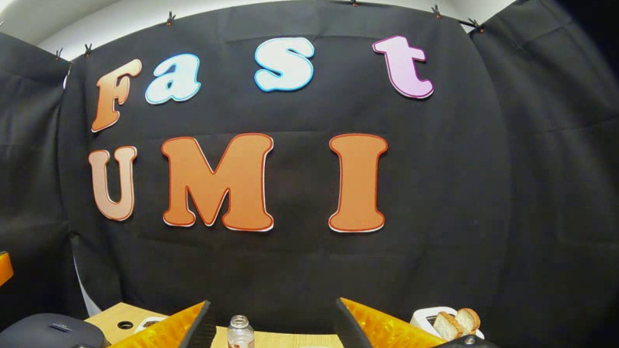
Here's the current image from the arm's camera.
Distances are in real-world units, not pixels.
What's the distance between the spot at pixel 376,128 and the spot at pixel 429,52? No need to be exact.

~42 centimetres

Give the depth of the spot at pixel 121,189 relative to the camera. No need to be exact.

~69 centimetres

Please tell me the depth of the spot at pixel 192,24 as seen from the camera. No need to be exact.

~70 centimetres

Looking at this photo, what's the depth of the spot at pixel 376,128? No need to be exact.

~69 centimetres

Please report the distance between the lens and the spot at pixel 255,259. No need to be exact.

~67 centimetres

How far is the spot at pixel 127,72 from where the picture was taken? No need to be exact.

~69 centimetres

